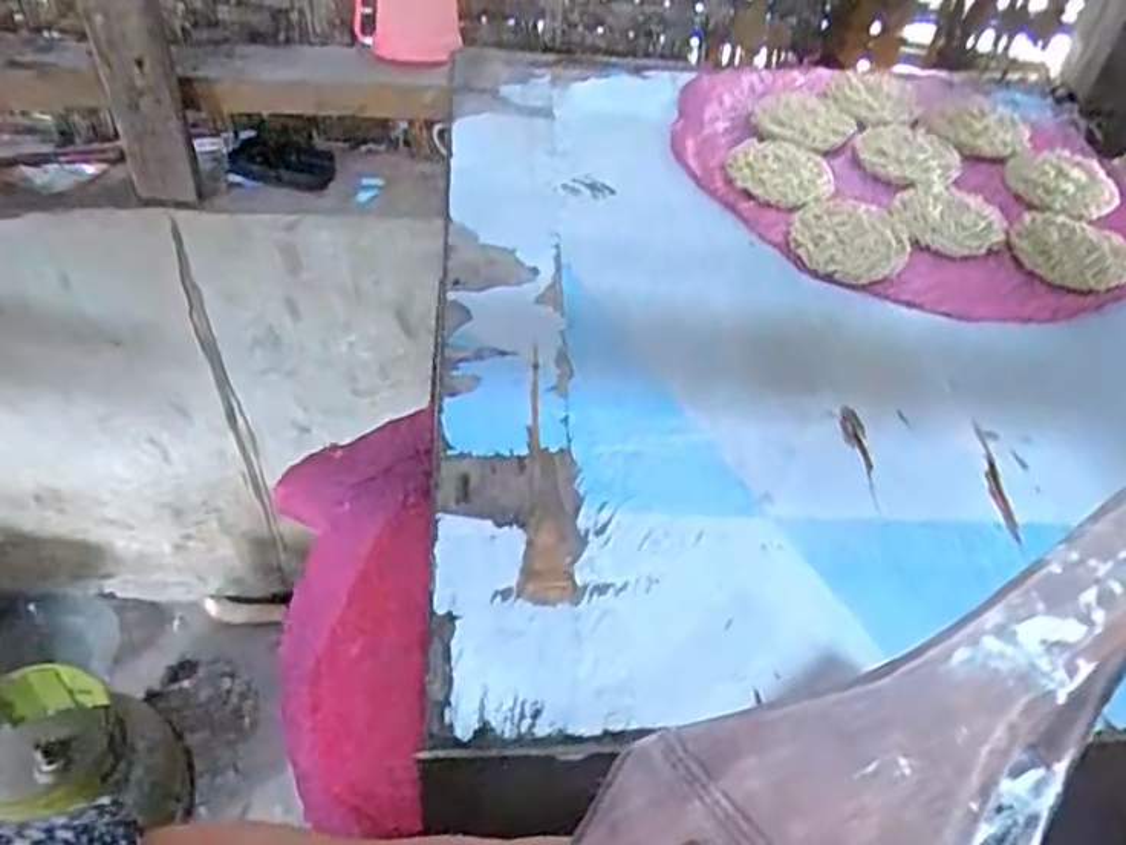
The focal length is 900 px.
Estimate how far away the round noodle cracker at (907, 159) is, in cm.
68.8
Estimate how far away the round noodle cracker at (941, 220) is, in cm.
63.2
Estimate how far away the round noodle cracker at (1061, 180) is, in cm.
67.8
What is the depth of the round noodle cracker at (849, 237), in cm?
61.1
